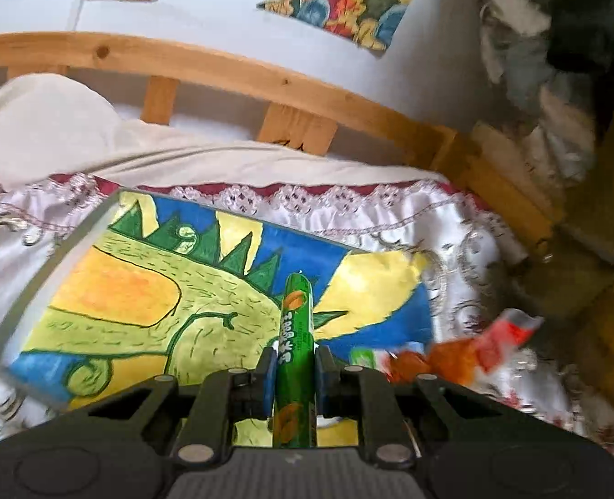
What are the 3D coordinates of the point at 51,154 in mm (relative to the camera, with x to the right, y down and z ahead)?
(-309, -123, 313)

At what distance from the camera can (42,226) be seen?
0.279 meters

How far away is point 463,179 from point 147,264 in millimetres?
539

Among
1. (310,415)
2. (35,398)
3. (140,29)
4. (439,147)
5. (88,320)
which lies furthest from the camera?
(439,147)

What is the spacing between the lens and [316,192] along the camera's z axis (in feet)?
1.434

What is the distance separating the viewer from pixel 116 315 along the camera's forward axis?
25.1cm

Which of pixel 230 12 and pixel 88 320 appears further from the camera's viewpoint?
pixel 230 12

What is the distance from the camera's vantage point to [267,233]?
363 mm

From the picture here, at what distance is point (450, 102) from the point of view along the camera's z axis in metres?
0.591

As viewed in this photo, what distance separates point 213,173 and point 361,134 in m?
0.271

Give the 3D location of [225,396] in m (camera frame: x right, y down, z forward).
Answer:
(-0.021, 0.039, 0.081)

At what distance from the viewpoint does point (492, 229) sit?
411 mm

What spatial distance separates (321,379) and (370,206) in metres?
0.369

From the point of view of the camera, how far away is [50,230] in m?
0.284

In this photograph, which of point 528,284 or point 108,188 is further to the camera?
point 108,188

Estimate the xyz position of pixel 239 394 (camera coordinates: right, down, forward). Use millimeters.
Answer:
(-20, 43, 93)

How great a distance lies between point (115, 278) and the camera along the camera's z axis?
279 mm

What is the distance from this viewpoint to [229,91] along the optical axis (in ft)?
1.521

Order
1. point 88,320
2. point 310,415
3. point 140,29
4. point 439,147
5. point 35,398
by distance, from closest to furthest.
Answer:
point 310,415, point 35,398, point 88,320, point 140,29, point 439,147

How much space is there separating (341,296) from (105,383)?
241 mm

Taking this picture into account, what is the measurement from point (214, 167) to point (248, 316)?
0.210 m

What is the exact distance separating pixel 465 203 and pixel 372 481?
0.457 metres

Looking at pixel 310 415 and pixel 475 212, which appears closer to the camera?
pixel 310 415
